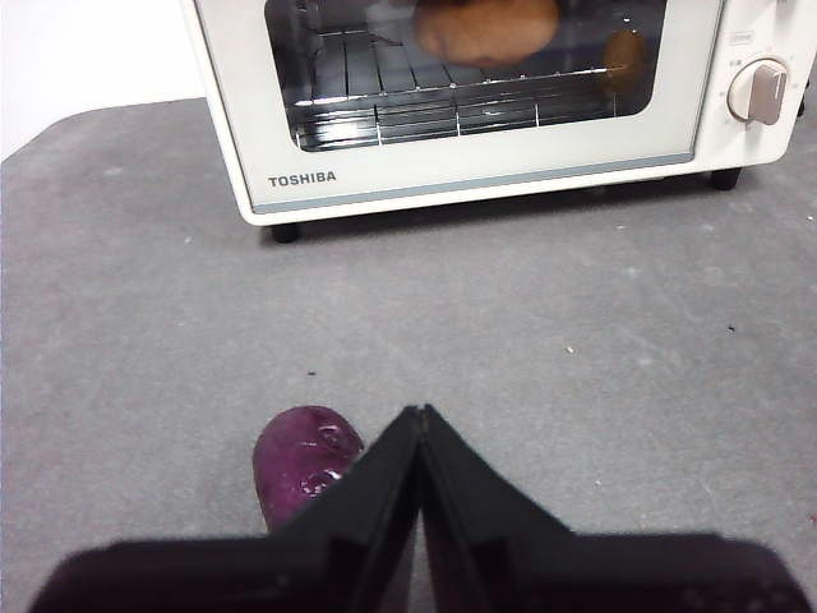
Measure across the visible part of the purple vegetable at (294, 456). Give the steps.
Physical size ~ 4.0 cm
Edge pixels: (256, 487), (344, 419)
Size in pixels = sqrt((344 - 256)**2 + (487 - 419)**2) = 111 px
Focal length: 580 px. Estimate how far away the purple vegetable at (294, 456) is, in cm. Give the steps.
Depth = focal length * physical size / size in pixels = 580 * 4.0 / 111 = 20.9 cm
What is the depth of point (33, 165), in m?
0.588
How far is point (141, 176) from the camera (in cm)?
53.7
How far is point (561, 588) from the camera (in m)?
0.052
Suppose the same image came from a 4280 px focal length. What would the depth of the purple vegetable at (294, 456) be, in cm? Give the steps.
Depth = focal length * physical size / size in pixels = 4280 * 4.0 / 111 = 154.2 cm
